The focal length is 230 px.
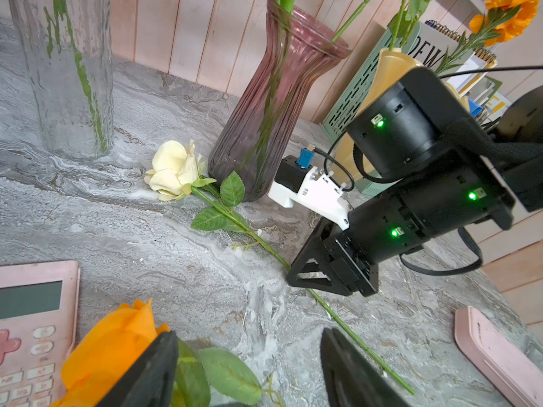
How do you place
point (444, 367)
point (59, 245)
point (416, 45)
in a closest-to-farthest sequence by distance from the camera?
1. point (59, 245)
2. point (444, 367)
3. point (416, 45)

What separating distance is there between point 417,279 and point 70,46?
0.568 metres

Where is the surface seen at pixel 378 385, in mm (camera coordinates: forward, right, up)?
(66, 29, -47)

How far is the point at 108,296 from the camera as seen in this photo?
191mm

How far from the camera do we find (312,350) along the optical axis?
257 mm

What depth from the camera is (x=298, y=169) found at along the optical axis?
227 mm

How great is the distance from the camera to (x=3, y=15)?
35.9 cm

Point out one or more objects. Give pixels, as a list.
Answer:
- orange rose [112,349]

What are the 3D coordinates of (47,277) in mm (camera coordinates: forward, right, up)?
(167, -183, -56)

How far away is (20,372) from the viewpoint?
131mm

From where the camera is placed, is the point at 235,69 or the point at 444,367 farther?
the point at 235,69

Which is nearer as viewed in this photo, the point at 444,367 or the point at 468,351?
the point at 444,367

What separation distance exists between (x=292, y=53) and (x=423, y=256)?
47.1 centimetres

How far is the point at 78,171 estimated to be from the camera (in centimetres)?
24.6

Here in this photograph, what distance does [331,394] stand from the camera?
0.085 metres

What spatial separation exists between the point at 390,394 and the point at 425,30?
0.613 m

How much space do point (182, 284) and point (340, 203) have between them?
181mm

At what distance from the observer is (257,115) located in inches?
10.66
